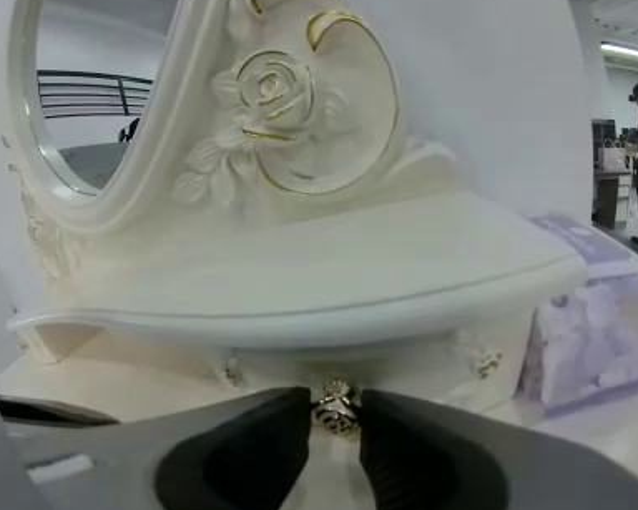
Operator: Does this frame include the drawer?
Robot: yes
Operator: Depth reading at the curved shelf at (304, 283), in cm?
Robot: approximately 9.3cm
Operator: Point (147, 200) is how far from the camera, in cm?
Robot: approximately 23.3cm
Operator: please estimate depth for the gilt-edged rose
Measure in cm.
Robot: approximately 15.4cm
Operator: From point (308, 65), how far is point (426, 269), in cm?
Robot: approximately 16.9cm
